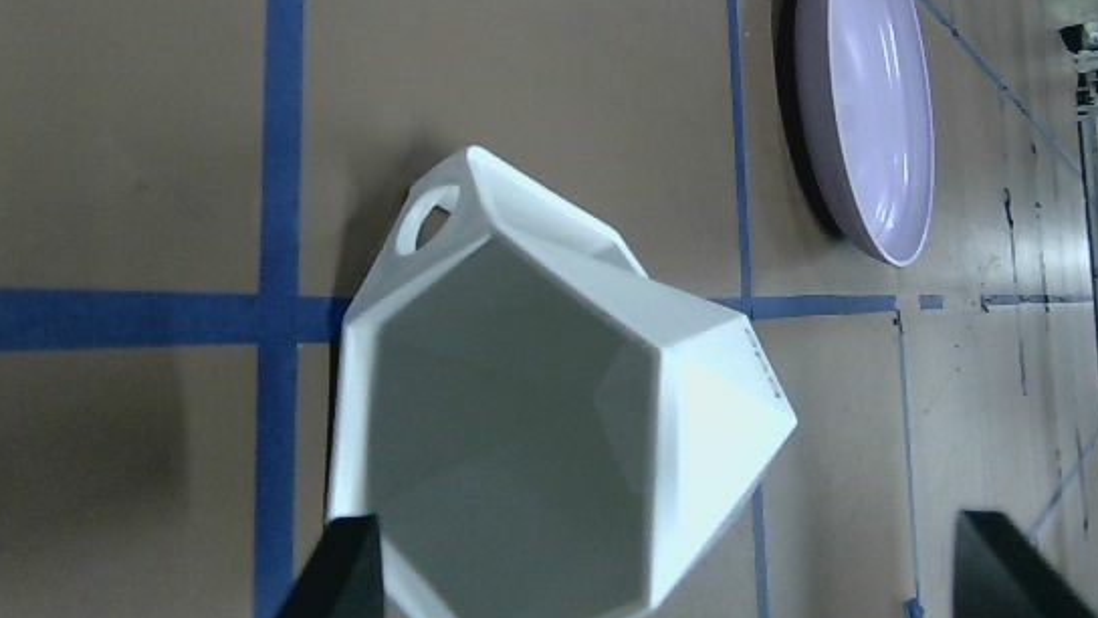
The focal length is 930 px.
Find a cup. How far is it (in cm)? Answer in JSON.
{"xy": [554, 491], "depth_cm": 17.4}
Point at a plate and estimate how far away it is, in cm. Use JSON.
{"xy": [876, 87], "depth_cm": 57.3}
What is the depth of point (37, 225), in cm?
15.3
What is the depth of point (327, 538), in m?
0.135
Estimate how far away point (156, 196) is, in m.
0.172
